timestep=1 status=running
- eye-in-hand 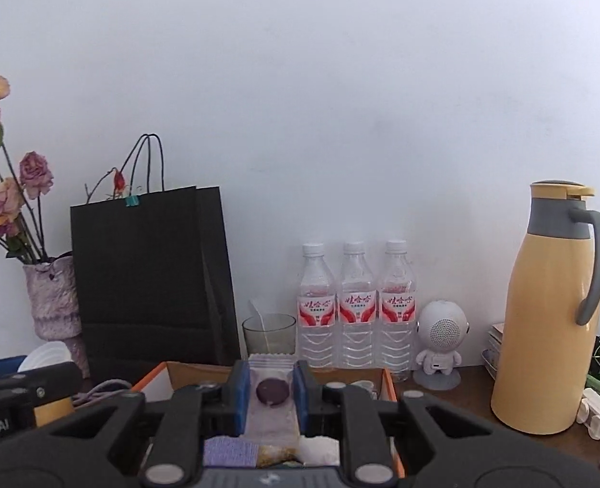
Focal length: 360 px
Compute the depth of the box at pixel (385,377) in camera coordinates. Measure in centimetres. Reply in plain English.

The camera sees the box at pixel (385,377) at a depth of 42.5 centimeters.

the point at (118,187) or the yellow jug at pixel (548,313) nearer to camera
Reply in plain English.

Comparing the point at (118,187) and the yellow jug at pixel (548,313), the smaller distance from the camera belongs to the yellow jug at pixel (548,313).

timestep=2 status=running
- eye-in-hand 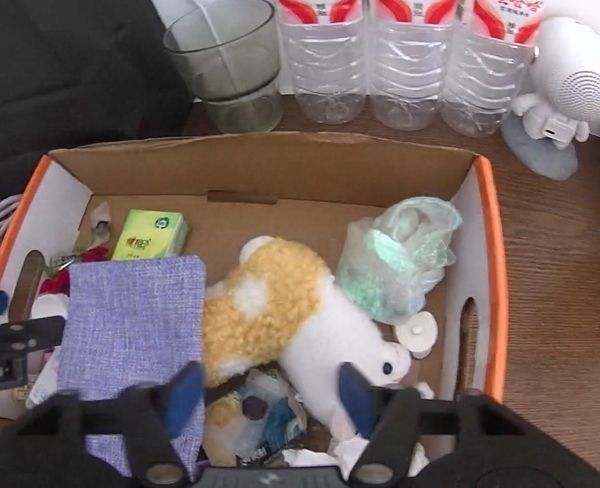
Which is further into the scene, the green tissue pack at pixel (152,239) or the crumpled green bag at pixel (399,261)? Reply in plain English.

Given the green tissue pack at pixel (152,239) and the crumpled green bag at pixel (399,261), the farther one from the lens is the green tissue pack.

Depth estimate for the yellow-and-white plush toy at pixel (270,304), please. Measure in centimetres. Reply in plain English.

Looking through the camera, the yellow-and-white plush toy at pixel (270,304) is about 17.4 centimeters away.

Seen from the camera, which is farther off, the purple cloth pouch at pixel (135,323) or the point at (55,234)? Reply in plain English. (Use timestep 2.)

As for the purple cloth pouch at pixel (135,323) and the point at (55,234), the farther away is the point at (55,234).

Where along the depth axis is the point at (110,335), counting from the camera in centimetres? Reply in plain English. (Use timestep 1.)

In camera coordinates, the point at (110,335) has a depth of 51.6 centimeters.

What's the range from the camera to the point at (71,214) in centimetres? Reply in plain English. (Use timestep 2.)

The point at (71,214) has a depth from the camera of 27.7 centimeters.

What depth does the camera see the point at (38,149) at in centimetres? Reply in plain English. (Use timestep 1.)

The scene depth at the point at (38,149) is 60.9 centimeters.

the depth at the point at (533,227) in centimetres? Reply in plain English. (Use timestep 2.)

The scene depth at the point at (533,227) is 23.9 centimeters.

